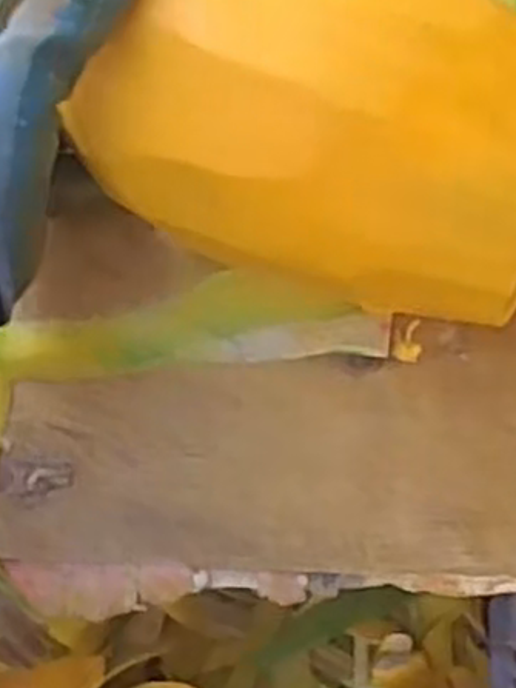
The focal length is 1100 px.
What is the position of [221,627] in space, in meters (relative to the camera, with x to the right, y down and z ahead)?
(-0.024, 0.181, 0.688)

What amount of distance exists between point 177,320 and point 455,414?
0.394 feet

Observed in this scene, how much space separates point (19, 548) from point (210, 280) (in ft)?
0.434

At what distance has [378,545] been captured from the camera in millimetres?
439

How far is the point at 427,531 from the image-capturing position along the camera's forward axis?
442 millimetres

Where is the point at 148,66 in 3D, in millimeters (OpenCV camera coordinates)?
(-35, -88, 354)

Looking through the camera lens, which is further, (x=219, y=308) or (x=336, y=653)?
(x=336, y=653)

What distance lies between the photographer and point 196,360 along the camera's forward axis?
1.460 feet

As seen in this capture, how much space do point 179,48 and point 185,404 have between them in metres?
0.151

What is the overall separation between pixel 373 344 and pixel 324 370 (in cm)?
2.3

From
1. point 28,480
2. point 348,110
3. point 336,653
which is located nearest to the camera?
point 348,110

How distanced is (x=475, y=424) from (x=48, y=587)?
0.186 meters

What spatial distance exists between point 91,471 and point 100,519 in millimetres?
20

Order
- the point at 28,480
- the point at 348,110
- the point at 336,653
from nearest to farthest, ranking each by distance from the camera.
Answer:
the point at 348,110 → the point at 28,480 → the point at 336,653

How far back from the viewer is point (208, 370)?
44.5 centimetres

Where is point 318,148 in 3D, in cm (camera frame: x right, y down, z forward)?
(1.8, -6.0, 34.8)

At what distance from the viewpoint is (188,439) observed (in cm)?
44.1

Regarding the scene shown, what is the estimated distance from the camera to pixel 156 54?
35.1cm

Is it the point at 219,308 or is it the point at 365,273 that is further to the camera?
the point at 219,308

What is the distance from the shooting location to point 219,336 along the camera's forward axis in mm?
447

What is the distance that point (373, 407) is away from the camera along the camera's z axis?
449mm

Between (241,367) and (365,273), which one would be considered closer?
(365,273)

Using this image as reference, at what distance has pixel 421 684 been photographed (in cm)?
67.9
